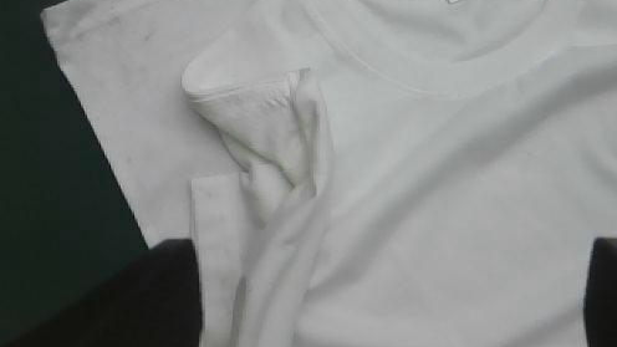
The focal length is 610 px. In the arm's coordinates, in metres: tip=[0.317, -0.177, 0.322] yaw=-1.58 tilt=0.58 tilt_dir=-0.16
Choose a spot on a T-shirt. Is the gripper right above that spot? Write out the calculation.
T-shirt: pixel (457, 85)
Where the gripper would land: (357, 262)
Error right in the picture ≈ 0.063 m
Error up in the picture ≈ 0.105 m
Picture right, in the arm's axes = (cos(yaw), sin(yaw)) = (cos(-1.58), sin(-1.58)) = (-0.009, -1.000)
Picture up, in the arm's axes = (-sin(yaw), cos(yaw)) = (1.000, -0.009)
Move = error right × picture right + error up × picture up = 0.063 × (-0.009, -1.000) + 0.105 × (1.000, -0.009) = (0.104, -0.064) m
Target = tip + move = (0.317, -0.177) + (0.104, -0.064) = (0.421, -0.241) m
Distance to move = √(0.104² + (-0.064)²) = 0.122 m
Lined up (within 0.02 m)? 0.122 ≥ 0.02, so no
